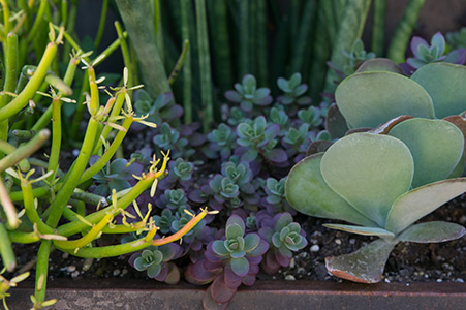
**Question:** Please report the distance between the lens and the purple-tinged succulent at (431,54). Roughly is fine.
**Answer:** 110 cm

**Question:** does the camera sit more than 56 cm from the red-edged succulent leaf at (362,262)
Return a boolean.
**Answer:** true

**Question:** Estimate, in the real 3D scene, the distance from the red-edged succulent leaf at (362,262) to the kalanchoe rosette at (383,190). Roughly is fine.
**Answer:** 9 cm

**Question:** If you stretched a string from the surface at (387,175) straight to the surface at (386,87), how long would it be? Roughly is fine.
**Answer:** 12 cm

